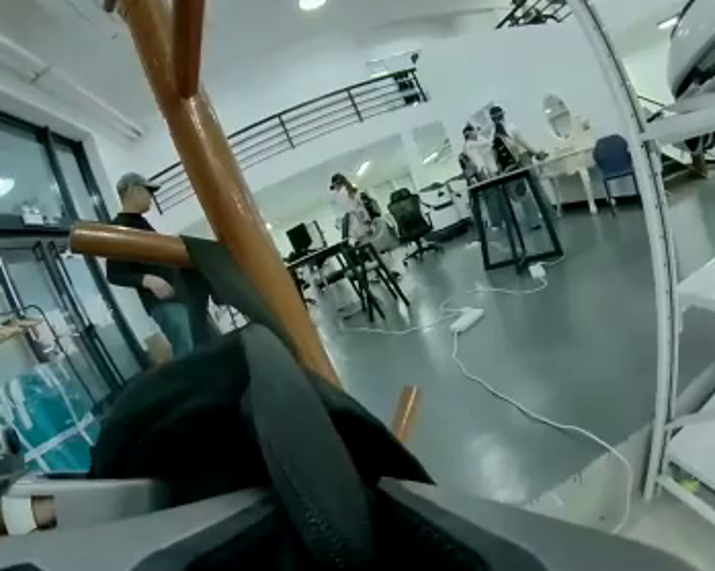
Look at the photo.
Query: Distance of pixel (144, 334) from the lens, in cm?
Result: About 386.7 cm.
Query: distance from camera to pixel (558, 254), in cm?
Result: 220.1 cm from the camera.
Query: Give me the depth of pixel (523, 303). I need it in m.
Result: Looks like 1.725 m.
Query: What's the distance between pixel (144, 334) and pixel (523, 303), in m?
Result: About 4.649 m.
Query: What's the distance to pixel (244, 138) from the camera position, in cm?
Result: About 536.5 cm from the camera.
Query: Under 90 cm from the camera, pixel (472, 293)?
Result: Nope.
